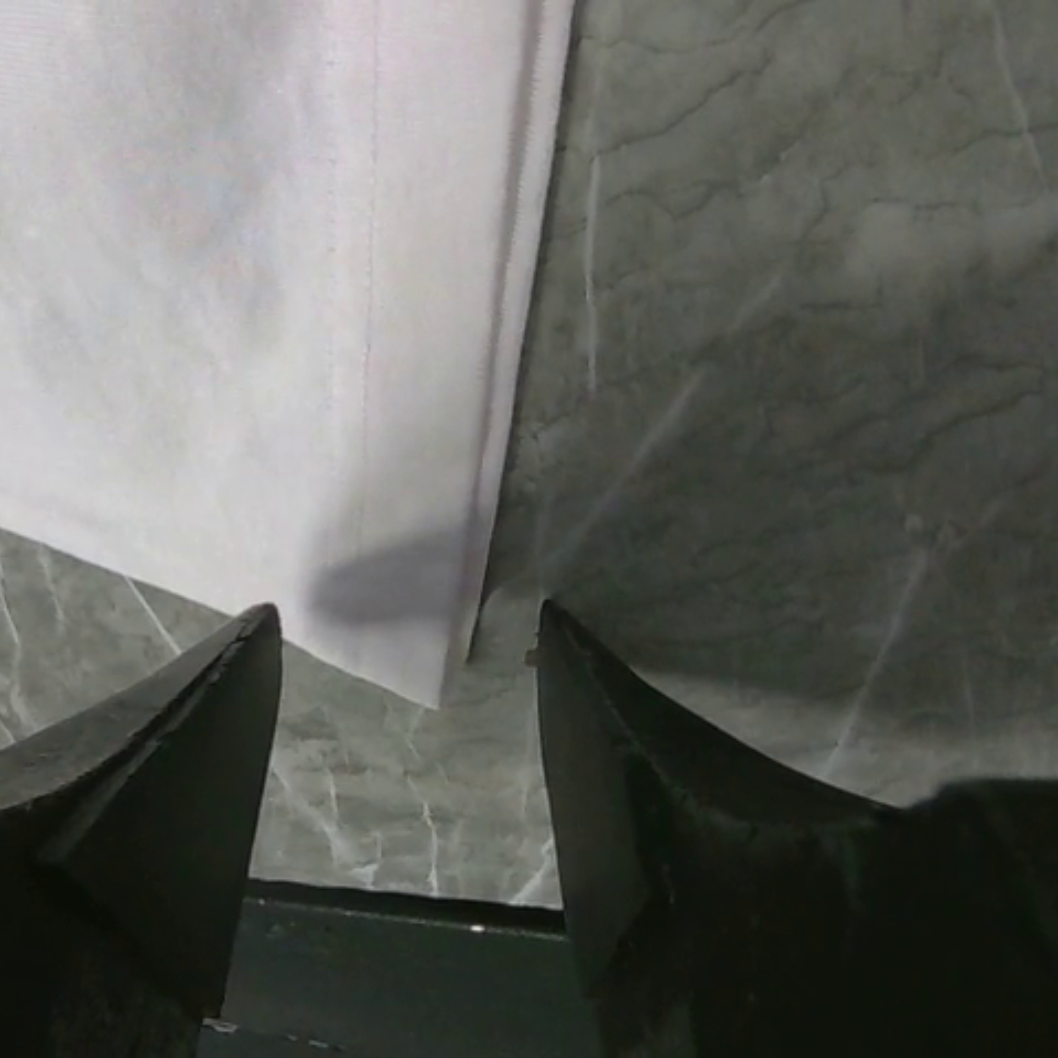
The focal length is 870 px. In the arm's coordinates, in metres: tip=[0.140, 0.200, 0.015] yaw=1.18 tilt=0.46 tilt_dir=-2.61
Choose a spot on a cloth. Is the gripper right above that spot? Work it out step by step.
Cloth: at (150, 285)
Spot straight below the gripper: (425, 602)
Offset right in the image ~ -0.048 m
Offset up in the image ~ 0.053 m
Image right, in the arm's axes = (cos(yaw), sin(yaw)) = (cos(1.18), sin(1.18)) = (0.381, 0.925)
Image up, in the arm's axes = (-sin(yaw), cos(yaw)) = (-0.925, 0.381)
Move = offset right * image right + offset up * image up = -0.048 * (0.381, 0.925) + 0.053 * (-0.925, 0.381) = (-0.067, -0.024) m
New position = tip + move = (0.140, 0.200) + (-0.067, -0.024) = (0.073, 0.176) m
Length of the move = sqrt((-0.067)**2 + (-0.024)**2) = 0.071 m
Lined up (within 0.02 m)? 0.071 >= 0.02, so no
